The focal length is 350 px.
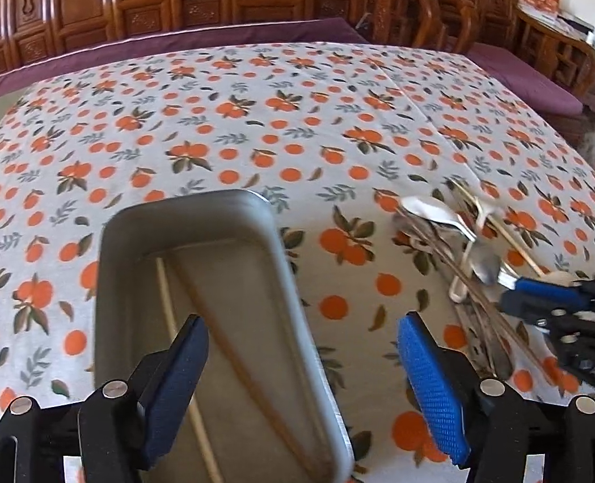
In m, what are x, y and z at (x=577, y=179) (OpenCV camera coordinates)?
(0.421, -0.090, 0.394)

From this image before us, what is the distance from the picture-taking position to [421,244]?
0.946 feet

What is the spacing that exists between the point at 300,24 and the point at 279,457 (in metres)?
1.243

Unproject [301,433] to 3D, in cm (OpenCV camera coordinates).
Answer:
(0.2, 11.8, 19.2)

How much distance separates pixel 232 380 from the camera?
21.1 cm

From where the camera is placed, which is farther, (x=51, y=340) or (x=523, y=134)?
(x=523, y=134)

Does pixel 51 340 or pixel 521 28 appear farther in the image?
pixel 521 28

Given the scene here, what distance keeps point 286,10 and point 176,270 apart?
1188 millimetres

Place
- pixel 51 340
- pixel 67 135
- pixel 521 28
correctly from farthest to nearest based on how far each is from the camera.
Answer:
pixel 521 28, pixel 67 135, pixel 51 340

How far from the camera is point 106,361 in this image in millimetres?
174

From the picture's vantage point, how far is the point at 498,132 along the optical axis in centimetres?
44.8

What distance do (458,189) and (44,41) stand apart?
1463 millimetres

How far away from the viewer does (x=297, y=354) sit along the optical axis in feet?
0.739

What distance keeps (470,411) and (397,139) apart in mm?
381

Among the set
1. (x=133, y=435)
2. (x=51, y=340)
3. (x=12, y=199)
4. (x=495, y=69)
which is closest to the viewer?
(x=133, y=435)

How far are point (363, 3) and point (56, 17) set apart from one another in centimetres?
116.8

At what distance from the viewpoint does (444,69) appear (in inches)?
23.70

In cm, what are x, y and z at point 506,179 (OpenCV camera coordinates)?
(25.7, -7.4, 37.0)

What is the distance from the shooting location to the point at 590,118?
1.163m

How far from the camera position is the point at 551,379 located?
21.0cm

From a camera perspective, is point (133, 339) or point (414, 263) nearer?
point (133, 339)

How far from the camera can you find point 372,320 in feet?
0.806

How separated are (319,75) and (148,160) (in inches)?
12.32
